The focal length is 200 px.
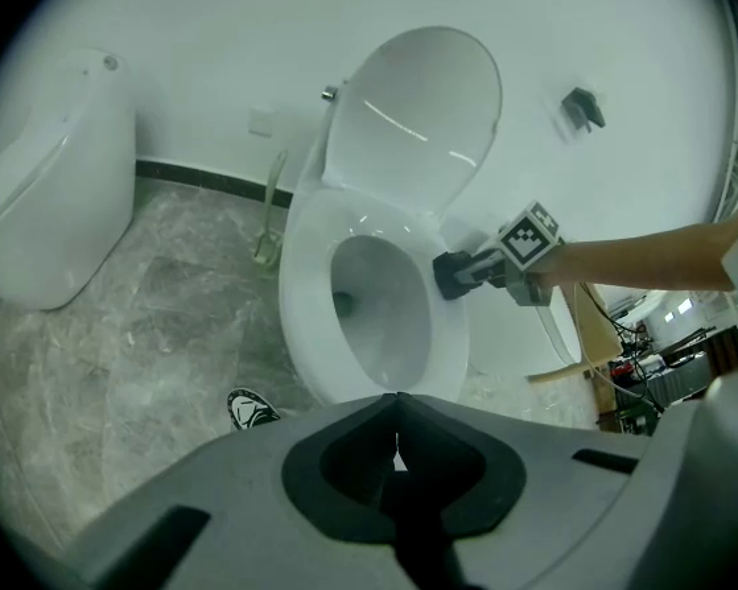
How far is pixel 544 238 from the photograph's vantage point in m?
0.204

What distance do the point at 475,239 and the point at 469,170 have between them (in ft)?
2.412

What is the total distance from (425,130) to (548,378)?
160.5 centimetres

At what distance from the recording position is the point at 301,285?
0.268 meters

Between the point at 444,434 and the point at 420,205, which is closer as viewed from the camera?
the point at 444,434

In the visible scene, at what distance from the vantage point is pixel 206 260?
1.962 ft

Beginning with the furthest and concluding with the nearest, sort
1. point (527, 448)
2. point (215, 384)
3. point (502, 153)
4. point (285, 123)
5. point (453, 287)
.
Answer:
point (502, 153)
point (285, 123)
point (215, 384)
point (453, 287)
point (527, 448)

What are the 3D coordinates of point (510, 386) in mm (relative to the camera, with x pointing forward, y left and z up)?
(948, -822, -545)

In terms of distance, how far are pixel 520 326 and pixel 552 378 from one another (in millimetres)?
866

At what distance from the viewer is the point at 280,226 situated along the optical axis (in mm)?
800

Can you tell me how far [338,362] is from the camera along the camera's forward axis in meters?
0.249

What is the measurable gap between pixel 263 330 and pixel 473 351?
2.952 ft

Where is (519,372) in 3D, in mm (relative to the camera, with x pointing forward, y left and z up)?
(698, -650, -345)

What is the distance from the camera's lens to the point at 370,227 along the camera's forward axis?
1.337 ft

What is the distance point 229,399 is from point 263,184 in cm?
79.5

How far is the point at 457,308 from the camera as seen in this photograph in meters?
0.386

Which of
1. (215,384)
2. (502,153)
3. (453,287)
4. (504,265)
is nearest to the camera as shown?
(504,265)

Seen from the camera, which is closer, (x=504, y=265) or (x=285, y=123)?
(x=504, y=265)

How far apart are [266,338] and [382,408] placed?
1.936 ft

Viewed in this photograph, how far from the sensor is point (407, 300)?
451 millimetres

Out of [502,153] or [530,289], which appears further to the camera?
[502,153]

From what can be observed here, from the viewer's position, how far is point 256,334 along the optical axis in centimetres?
57.1

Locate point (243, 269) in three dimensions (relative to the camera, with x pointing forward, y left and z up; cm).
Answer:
(64.4, 43.8, 8.7)
